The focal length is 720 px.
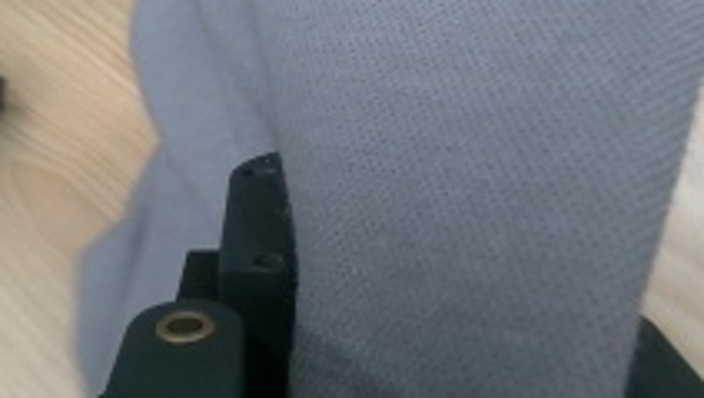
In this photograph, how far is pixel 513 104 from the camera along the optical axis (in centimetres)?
7.2

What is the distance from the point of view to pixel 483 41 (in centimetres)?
7.5

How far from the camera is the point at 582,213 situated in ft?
0.22

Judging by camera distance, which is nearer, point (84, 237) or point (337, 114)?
point (337, 114)

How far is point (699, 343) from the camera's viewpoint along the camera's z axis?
0.20m

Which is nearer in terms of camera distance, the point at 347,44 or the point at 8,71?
the point at 347,44

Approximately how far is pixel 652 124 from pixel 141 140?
218 mm

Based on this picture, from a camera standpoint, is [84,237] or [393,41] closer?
[393,41]

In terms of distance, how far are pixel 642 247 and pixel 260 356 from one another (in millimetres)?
44

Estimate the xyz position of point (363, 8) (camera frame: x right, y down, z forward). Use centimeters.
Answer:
(0.1, -2.1, 8.1)

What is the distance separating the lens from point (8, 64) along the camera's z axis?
28.0cm

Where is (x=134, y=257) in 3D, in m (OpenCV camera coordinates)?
(-0.075, 0.020, 0.245)

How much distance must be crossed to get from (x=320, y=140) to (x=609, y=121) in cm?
3.0

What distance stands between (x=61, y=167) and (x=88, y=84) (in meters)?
0.03

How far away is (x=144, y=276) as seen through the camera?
241mm

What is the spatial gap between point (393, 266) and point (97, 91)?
0.724ft

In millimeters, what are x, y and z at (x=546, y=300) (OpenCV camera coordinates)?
(18, 9, 68)

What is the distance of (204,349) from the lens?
0.237ft

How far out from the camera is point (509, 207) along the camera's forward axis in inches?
2.78

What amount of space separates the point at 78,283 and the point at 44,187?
1.59 inches

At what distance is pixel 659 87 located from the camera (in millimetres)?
68
